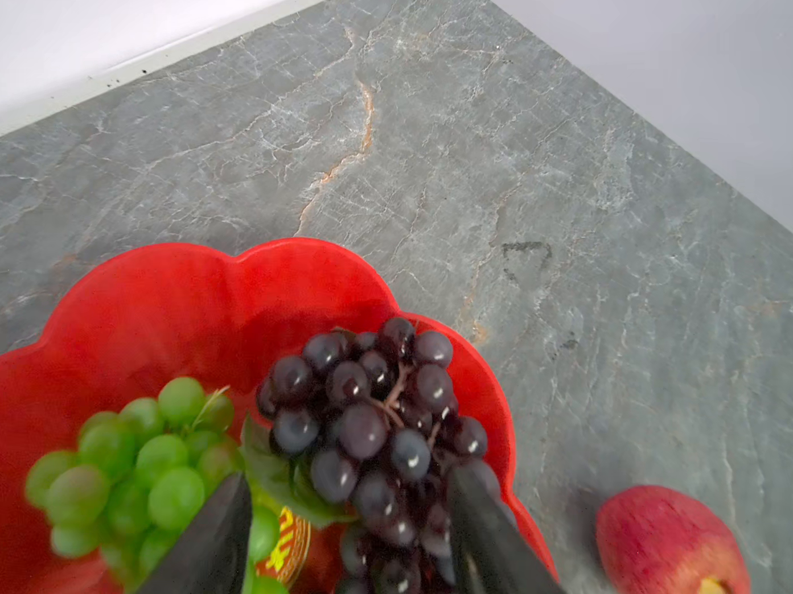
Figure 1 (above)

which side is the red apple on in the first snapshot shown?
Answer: Right
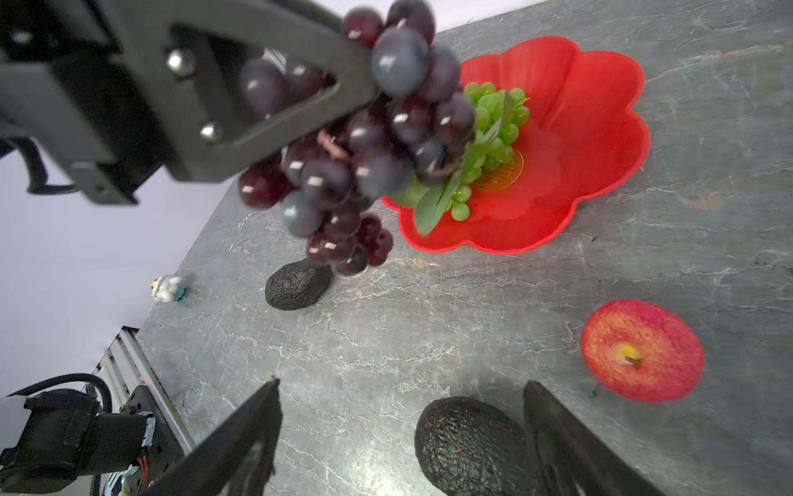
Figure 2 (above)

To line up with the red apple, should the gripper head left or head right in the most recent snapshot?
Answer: Right
